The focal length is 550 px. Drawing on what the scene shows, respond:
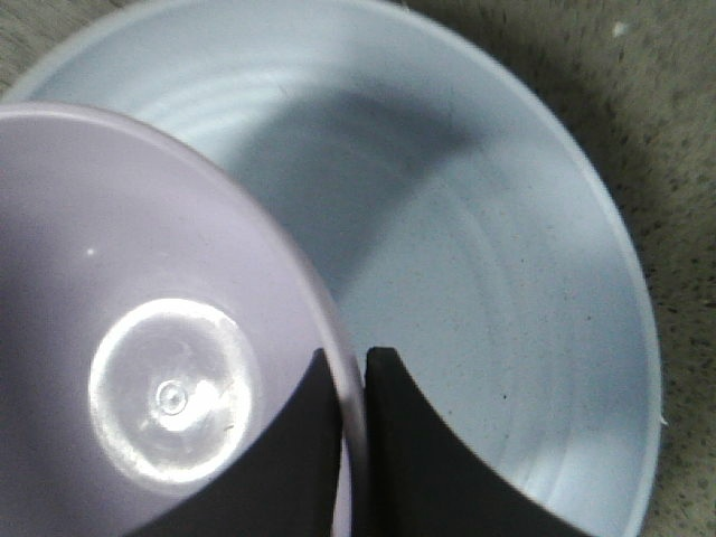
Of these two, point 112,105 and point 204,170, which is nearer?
point 204,170

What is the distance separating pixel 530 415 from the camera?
0.158 metres

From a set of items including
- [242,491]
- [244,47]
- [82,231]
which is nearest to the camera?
[242,491]

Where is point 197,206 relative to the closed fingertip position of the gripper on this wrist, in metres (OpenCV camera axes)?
(-0.036, -0.040, 0.008)

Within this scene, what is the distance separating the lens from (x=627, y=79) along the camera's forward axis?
156mm

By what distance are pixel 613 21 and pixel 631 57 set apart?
11mm

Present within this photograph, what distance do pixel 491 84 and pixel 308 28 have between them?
52mm

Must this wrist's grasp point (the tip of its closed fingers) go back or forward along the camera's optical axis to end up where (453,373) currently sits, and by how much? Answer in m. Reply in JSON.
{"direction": "forward", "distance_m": 0.042}

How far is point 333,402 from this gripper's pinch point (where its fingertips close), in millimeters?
27

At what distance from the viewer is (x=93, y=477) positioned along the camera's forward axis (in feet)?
0.513

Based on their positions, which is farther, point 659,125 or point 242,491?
point 659,125

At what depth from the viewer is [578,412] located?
151mm

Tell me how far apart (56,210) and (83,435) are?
0.065 m

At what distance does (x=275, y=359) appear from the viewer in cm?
14.9

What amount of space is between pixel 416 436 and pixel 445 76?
0.352 feet

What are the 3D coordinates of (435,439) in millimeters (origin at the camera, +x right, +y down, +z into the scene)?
(12, 28, 81)

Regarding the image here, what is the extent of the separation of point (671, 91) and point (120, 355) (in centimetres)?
17.2

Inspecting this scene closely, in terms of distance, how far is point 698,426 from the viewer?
0.155 m

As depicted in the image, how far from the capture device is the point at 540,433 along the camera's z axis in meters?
0.155

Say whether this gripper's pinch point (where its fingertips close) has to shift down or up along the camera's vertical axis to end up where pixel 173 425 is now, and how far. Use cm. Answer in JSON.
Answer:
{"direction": "down", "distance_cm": 2.0}

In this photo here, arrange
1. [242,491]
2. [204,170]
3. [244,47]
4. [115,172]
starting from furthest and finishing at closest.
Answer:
[244,47]
[115,172]
[204,170]
[242,491]

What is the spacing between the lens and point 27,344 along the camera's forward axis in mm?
155

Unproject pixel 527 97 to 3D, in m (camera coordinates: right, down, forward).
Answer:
(0.046, -0.040, 0.148)

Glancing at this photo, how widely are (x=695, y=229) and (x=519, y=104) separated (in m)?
0.061

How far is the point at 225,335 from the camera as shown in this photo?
0.517ft

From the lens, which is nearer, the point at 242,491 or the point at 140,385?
the point at 242,491

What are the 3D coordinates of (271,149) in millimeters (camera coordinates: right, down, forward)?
(-25, -30, 168)
